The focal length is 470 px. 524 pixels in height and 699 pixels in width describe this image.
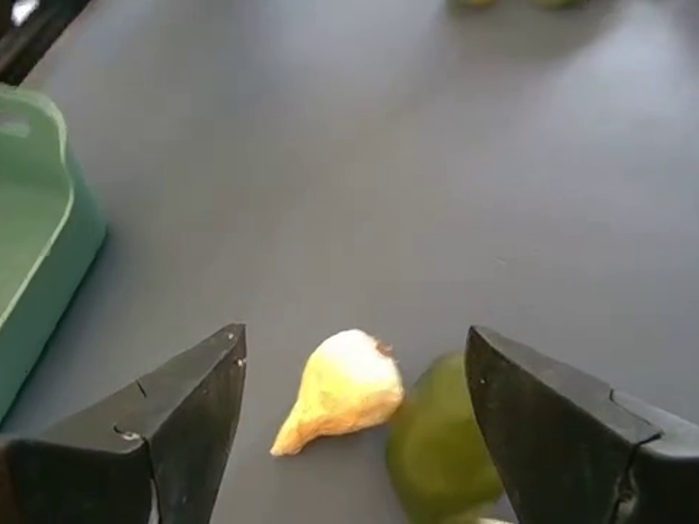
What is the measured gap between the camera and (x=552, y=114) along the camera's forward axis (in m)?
0.32

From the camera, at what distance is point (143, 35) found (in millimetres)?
364

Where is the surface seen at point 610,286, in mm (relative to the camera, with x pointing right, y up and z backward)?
(136, -13, -257)

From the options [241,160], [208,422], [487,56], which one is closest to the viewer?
[208,422]

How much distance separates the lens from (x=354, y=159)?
300 millimetres

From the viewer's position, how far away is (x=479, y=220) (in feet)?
0.91

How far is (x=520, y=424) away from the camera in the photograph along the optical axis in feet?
0.27

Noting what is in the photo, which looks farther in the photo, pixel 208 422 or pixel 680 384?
pixel 680 384

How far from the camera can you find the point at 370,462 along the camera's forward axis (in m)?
0.21

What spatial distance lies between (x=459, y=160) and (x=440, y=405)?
16.8 centimetres

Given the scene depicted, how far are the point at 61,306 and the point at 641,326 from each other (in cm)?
29.9

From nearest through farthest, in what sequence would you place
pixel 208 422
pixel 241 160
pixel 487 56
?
pixel 208 422 < pixel 241 160 < pixel 487 56

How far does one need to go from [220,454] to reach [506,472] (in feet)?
0.17

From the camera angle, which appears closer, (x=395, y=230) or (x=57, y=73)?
(x=395, y=230)

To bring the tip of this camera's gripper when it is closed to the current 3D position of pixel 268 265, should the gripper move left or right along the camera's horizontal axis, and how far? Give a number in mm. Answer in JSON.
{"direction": "left", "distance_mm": 47}

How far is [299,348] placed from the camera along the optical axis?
0.24m

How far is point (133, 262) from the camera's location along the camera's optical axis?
0.866 ft

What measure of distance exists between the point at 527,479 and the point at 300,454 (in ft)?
0.50

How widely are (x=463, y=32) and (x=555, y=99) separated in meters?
0.09

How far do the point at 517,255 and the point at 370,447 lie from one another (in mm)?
131

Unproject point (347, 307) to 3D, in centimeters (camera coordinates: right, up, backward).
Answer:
(-0.2, -2.4, -25.1)

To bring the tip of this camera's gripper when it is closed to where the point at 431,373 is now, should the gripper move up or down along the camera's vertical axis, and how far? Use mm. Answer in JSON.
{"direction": "down", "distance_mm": 26}

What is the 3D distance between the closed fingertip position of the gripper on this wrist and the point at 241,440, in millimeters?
136

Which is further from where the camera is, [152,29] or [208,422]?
[152,29]

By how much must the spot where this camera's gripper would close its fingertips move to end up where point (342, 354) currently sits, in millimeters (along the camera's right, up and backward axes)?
(-4, -20, -94)

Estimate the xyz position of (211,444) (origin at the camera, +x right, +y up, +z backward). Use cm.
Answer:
(-2.4, -3.2, -8.1)

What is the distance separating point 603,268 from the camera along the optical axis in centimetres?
26.2
